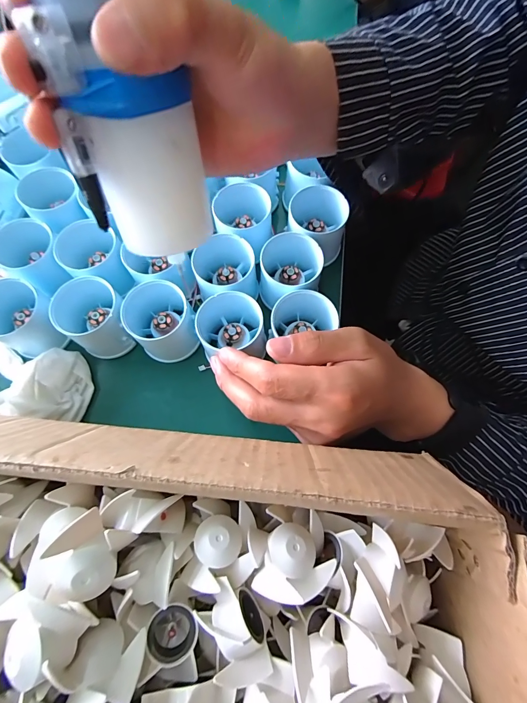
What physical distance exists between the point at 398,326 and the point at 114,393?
0.40m

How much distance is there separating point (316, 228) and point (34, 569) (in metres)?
0.30

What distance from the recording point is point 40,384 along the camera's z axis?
26.4 cm

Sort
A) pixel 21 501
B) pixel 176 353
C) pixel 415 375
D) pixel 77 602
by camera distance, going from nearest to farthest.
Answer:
pixel 77 602 → pixel 21 501 → pixel 415 375 → pixel 176 353

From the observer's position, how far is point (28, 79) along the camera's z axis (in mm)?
125

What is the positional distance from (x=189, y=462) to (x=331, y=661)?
0.357 feet

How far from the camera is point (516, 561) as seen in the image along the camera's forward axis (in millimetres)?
144

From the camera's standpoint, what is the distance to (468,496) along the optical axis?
0.526 feet

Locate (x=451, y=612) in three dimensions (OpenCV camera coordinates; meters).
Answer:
(0.105, 0.145, 0.187)

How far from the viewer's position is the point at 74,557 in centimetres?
14.5

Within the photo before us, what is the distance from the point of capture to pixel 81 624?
141 millimetres

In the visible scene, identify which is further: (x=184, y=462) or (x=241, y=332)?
(x=241, y=332)

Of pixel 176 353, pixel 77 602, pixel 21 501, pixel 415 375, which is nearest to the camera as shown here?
pixel 77 602

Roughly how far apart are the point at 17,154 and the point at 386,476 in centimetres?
41.3

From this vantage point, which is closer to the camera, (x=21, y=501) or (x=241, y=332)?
(x=21, y=501)

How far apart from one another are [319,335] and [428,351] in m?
0.30

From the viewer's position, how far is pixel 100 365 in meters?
0.30

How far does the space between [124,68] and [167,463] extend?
0.16m

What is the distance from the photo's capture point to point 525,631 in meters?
0.14

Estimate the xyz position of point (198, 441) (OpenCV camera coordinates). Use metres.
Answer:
(-0.040, 0.054, 0.203)

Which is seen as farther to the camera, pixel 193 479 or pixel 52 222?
pixel 52 222

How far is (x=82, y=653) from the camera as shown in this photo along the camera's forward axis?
14.8 centimetres

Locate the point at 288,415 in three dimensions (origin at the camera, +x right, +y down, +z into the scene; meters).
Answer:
(0.017, 0.041, 0.219)
